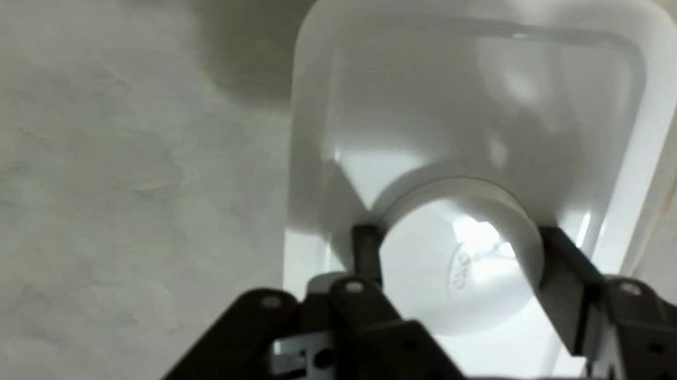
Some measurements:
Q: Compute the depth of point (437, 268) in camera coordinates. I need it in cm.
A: 16.6
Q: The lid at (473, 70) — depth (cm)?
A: 15.9
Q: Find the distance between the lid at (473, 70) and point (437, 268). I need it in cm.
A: 6.1
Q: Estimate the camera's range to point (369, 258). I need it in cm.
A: 14.2
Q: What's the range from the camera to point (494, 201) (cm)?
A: 15.8
